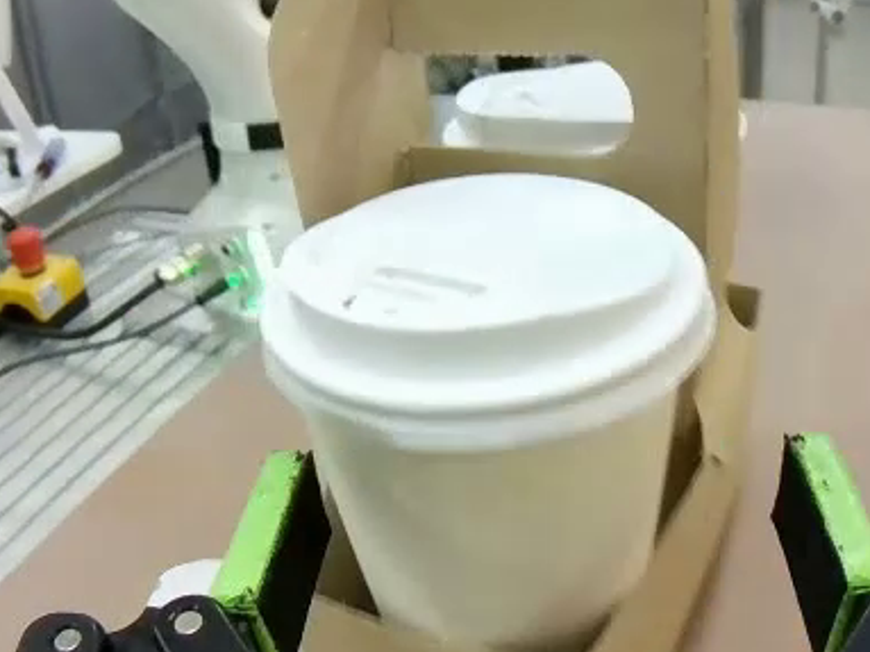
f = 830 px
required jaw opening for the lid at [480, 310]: 82 millimeters
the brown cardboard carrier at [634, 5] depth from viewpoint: 171 millimeters
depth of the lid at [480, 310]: 136 millimeters
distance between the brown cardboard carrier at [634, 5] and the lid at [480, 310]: 78 millimeters
